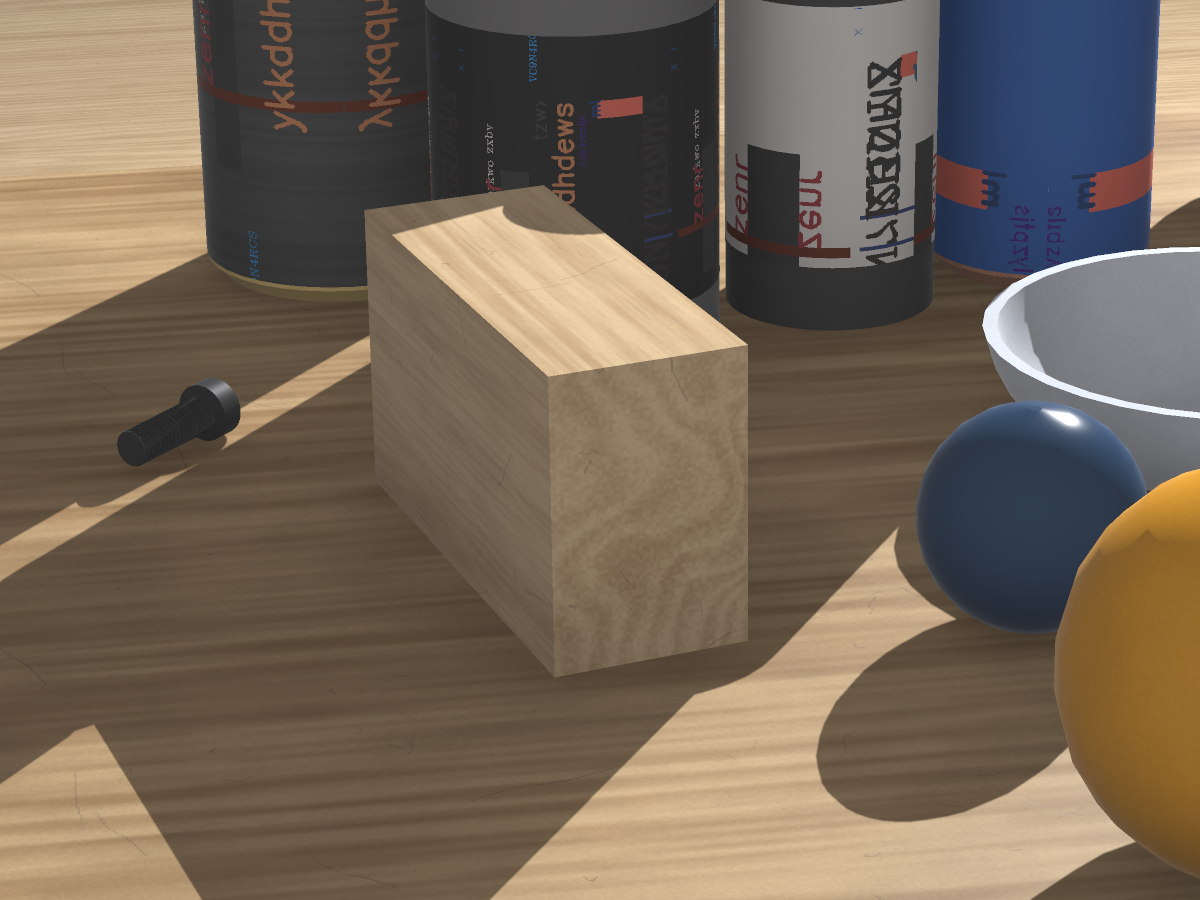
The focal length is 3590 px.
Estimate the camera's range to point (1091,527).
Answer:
The camera is 63.9 centimetres from point (1091,527).
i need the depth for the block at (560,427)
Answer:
63.1 centimetres.
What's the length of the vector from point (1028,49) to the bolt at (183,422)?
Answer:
It comes to 21.3 centimetres.
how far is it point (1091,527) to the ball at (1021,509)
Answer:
Looks like 1.3 centimetres.
